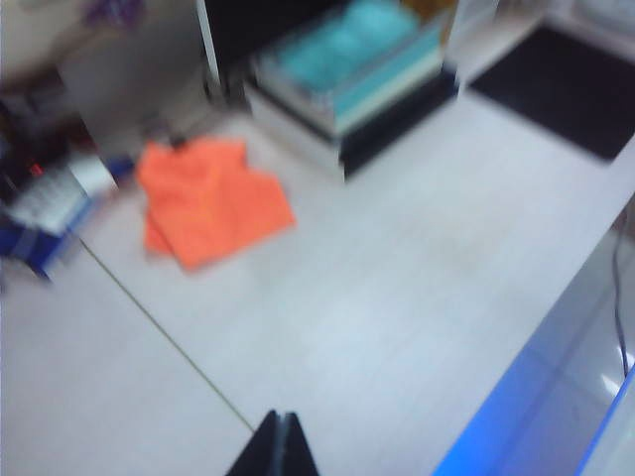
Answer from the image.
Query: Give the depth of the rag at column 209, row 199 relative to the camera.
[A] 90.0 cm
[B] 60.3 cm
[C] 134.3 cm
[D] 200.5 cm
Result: [B]
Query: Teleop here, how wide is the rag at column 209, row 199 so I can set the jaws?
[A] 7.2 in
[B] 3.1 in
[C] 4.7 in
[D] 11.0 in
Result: [A]
